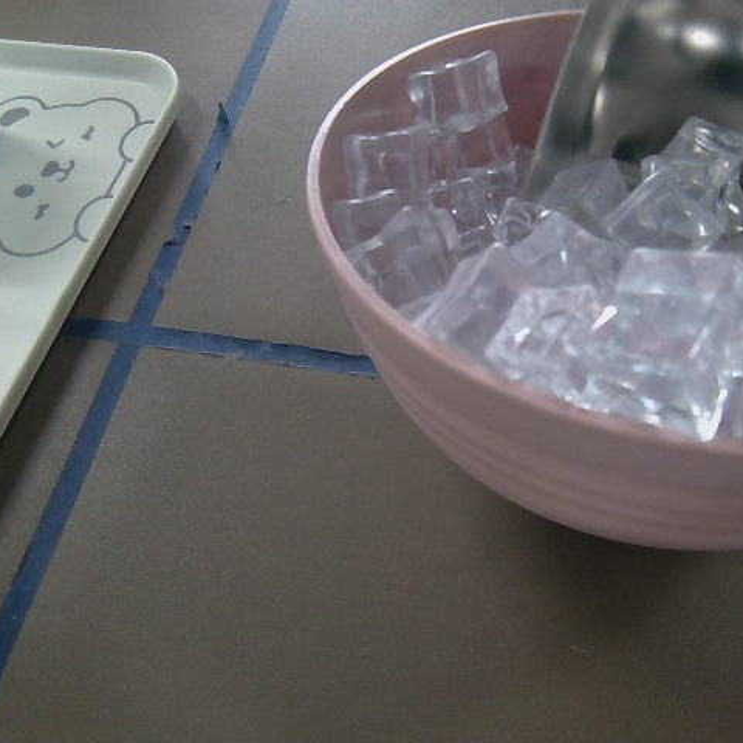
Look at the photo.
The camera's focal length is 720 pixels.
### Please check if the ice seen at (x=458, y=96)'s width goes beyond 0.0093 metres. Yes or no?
yes

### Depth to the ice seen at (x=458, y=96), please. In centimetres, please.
approximately 22.8 centimetres

